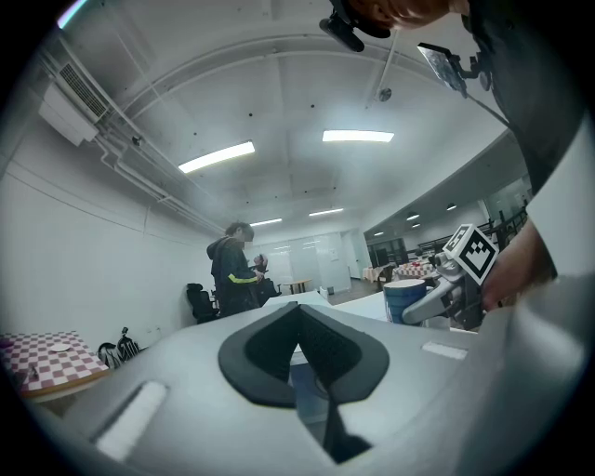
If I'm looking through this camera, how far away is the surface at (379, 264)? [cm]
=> Looks like 391.7 cm.
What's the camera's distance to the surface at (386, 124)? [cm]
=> The depth is 234.9 cm.
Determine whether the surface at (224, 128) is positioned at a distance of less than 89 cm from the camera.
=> Nope.
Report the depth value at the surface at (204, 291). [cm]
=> 257.2 cm, roughly.
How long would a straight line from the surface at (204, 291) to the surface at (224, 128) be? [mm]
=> Best guess: 3321 mm.
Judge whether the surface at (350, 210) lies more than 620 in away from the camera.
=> Nope.
